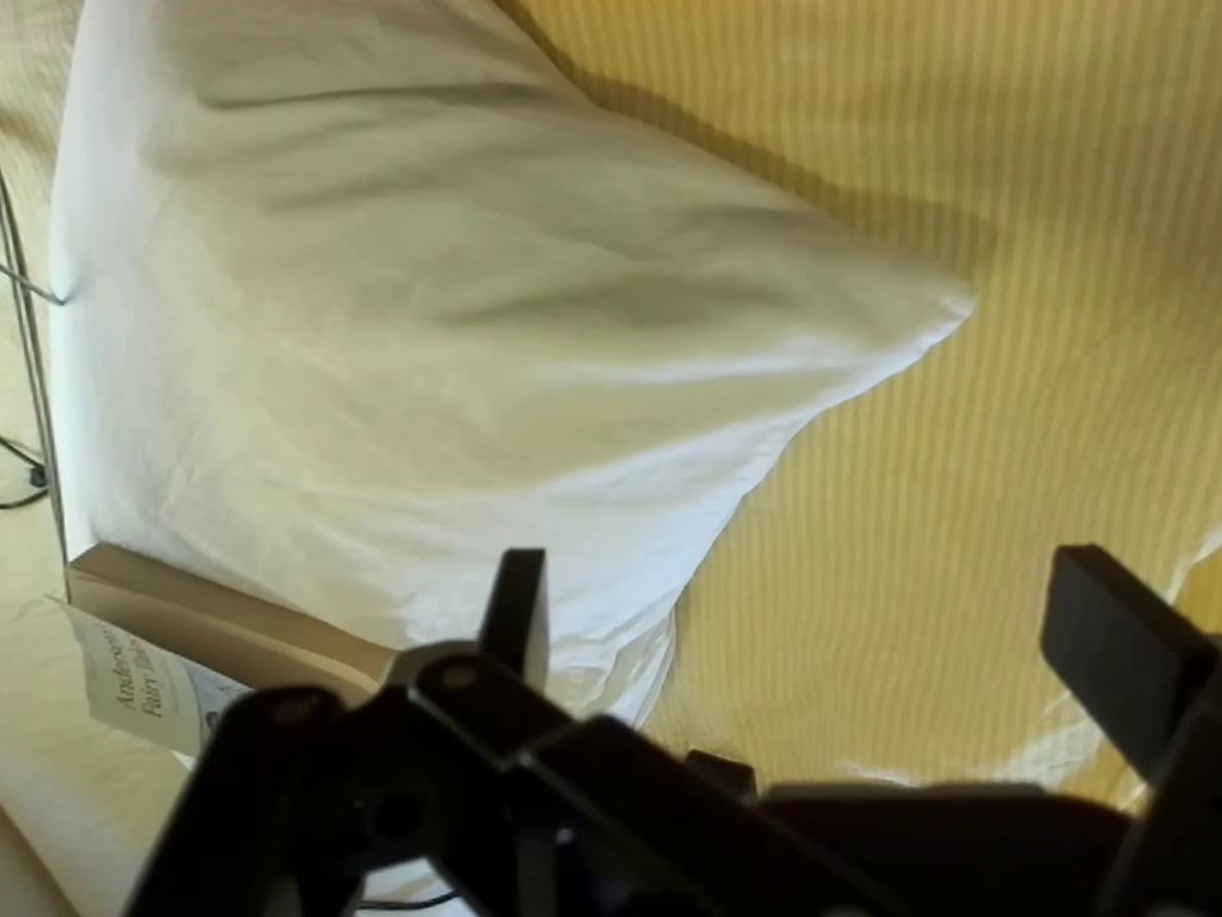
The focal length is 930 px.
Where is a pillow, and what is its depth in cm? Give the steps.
Position in the image: (379, 317)
Endpoints: (55, 183), (781, 453)
Size in the image = sqrt((781 - 55)^2 + (453 - 183)^2) = 775 px
Real size: about 34.9 cm
Depth = focal length * real size / size in the image = 930 * 34.9 / 775 = 41.9 cm
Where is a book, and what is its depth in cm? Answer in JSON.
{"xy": [228, 624], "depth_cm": 47.4}
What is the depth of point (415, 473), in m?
0.400
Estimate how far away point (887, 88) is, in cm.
40.9
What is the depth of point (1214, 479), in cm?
42.4
